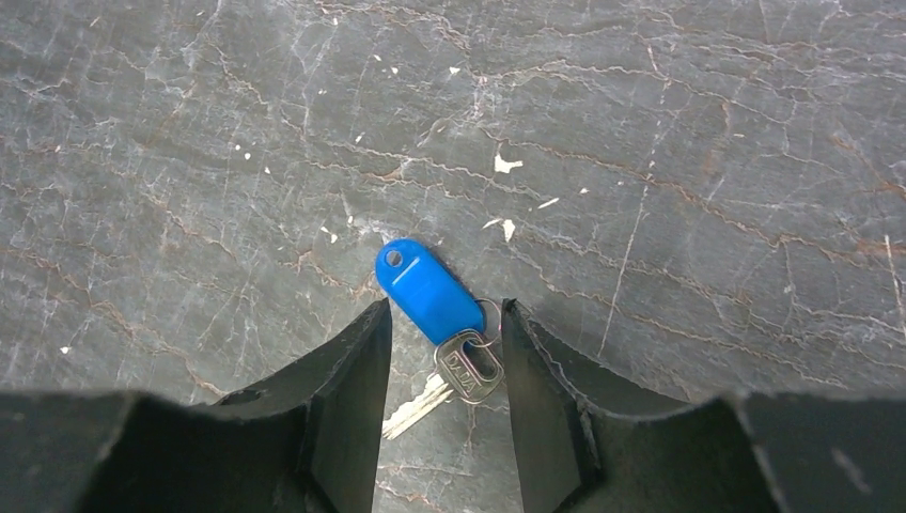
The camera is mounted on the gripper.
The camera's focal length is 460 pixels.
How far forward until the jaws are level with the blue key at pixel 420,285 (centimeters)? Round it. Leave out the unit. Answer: 2
